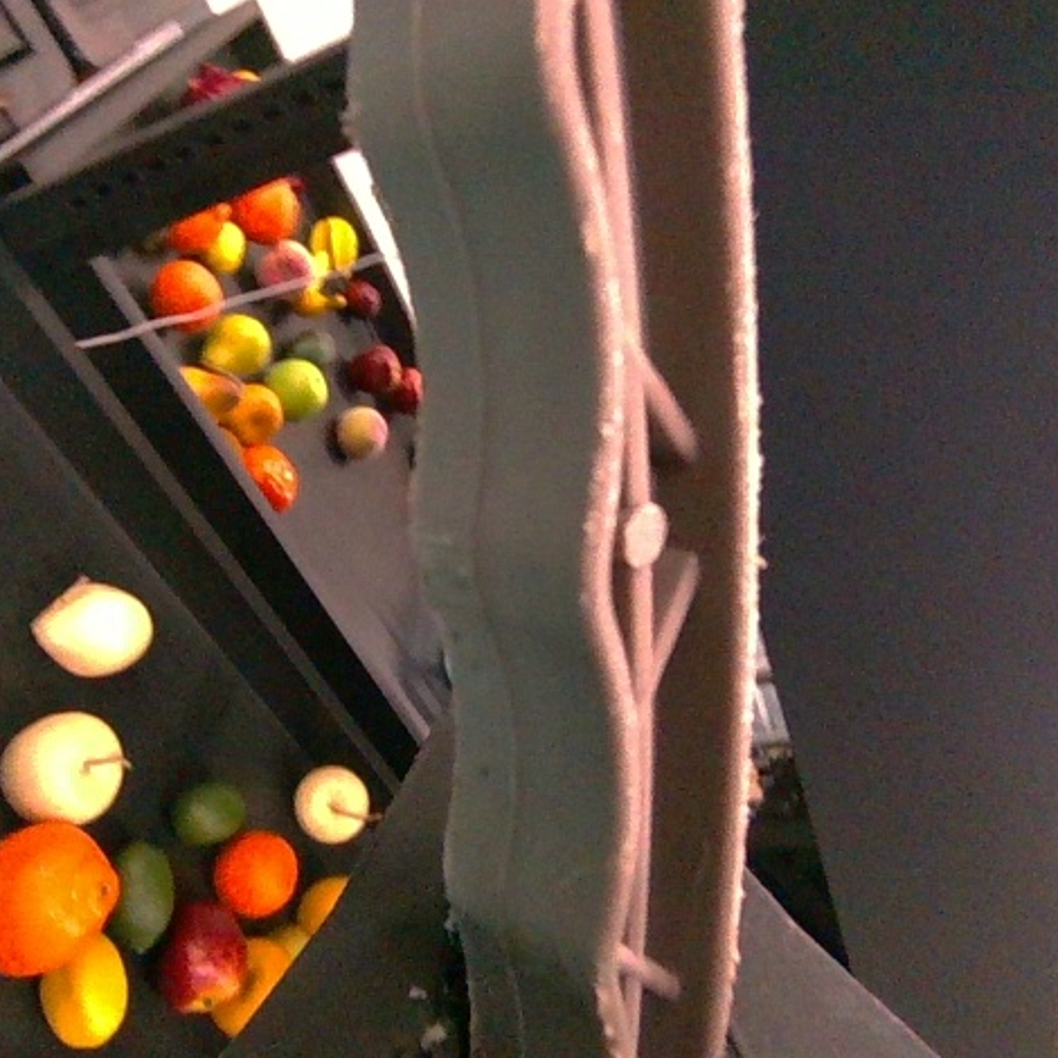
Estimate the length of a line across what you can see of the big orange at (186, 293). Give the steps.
Actual size ≈ 6.2 cm
Endpoints: (176, 314), (200, 266)
Size in pixels = √((200 − 176)² + (314 − 266)²) = 54 px
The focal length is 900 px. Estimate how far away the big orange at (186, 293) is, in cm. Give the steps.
Depth = focal length × actual size / size in pixels = 900 × 6.2 / 54 = 103.3 cm
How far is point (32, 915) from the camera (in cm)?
58.6
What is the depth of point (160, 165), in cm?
65.2
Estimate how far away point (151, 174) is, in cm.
65.5
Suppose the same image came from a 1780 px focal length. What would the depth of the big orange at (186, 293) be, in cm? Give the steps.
Depth = focal length × actual size / size in pixels = 1780 × 6.2 / 54 = 204.4 cm
